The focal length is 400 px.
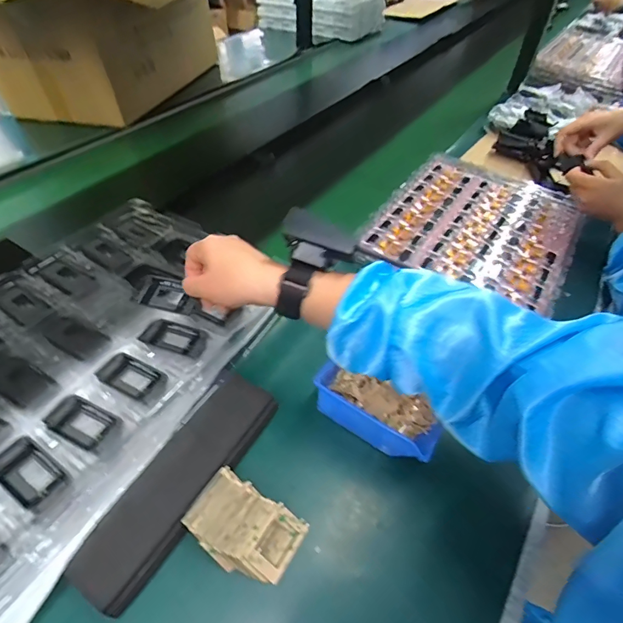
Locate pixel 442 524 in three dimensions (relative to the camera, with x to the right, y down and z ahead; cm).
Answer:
(12.4, 20.1, 37.6)

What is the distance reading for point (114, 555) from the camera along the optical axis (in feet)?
1.051

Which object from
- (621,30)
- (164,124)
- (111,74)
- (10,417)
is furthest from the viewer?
(621,30)

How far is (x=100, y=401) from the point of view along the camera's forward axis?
15.32 inches

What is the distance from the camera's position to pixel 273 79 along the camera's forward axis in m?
1.195

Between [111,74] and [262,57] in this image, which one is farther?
[262,57]

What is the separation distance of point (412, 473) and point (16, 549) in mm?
343

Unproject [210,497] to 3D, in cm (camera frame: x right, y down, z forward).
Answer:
(-9.0, 16.7, 35.7)

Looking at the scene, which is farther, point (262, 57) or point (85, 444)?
point (262, 57)

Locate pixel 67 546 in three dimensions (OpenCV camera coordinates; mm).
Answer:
(-198, 190, 322)

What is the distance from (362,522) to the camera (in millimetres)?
373

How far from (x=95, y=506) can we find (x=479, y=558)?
0.341 metres

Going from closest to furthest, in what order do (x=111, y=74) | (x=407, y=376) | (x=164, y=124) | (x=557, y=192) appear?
1. (x=407, y=376)
2. (x=557, y=192)
3. (x=111, y=74)
4. (x=164, y=124)

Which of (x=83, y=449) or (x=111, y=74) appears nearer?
(x=83, y=449)

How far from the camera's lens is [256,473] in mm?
387

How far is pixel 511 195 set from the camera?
28.27 inches

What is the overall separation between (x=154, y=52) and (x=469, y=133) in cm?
76.2

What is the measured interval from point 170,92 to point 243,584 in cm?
106.7

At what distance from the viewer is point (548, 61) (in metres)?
1.069

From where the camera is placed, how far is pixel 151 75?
92.4 centimetres

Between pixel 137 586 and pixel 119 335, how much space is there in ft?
0.823

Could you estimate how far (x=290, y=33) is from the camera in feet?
4.854

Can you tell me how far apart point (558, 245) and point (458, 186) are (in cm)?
20.9
